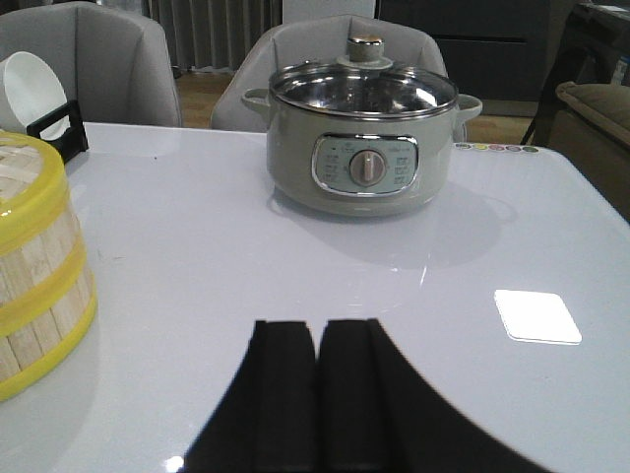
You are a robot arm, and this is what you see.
Camera-to-pixel (x=544, y=205) range? In inches, please. No need to be exact.

26 inches

Camera-to-pixel (x=286, y=306) range? In inches, please. No need to be exact.

18 inches

Camera-to-pixel (x=283, y=392) range? In inches, please. No need to be exact.

4 inches

Camera-to-pixel (x=163, y=369) range? In inches, please. No need to be exact.

16 inches

Camera-to-pixel (x=624, y=240) range? In inches, please. No need to be exact.

23 inches

